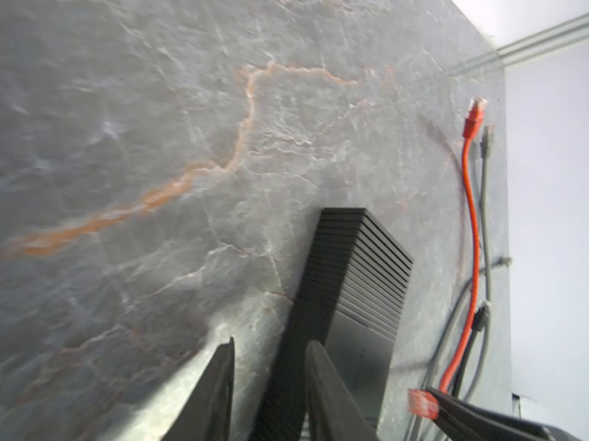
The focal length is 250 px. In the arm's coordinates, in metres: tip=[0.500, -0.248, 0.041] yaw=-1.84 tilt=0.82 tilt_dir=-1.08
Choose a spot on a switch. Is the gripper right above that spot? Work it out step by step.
Switch: at (355, 275)
Spot straight below the gripper: (233, 341)
Offset right in the picture ≈ 0.053 m
Offset up in the picture ≈ 0.025 m
Picture right, in the arm's axes = (cos(yaw), sin(yaw)) = (cos(-1.84), sin(-1.84)) = (-0.266, -0.964)
Picture up, in the arm's axes = (-sin(yaw), cos(yaw)) = (0.964, -0.266)
Move = offset right × picture right + offset up × picture up = 0.053 × (-0.266, -0.964) + 0.025 × (0.964, -0.266) = (0.010, -0.058) m
Goal = tip + move = (0.500, -0.248) + (0.010, -0.058) = (0.510, -0.306) m
Distance to move = √(0.010² + (-0.058)²) = 0.059 m
Lined up (within 0.02 m)? 0.059 ≥ 0.02, so no
